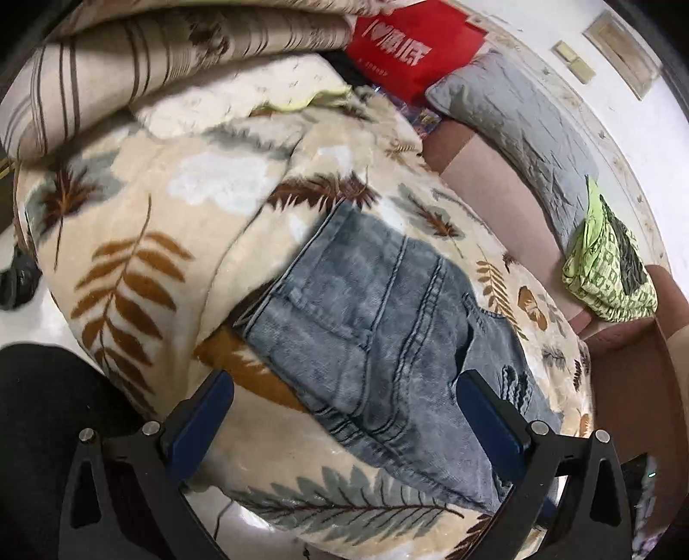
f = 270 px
**Estimate the distance from the camera to the leafy blanket seen at 142,241.**
5.5 inches

**Distance from point 241,120 to the leafy blanket seen at 142,241?**
9.1 inches

**What is the depth separation between point 213,468 and point 395,520, the farther of the two?**
1.0 inches

**Please report the distance between the lens and point 246,95.**
10.8 inches

**Compute the depth of point 408,302 in camera coordinates.**
7.3 inches

**depth from camera for point 559,338**
18.9 inches

**Pick the nearer of point 447,283 and point 241,120.**
point 447,283

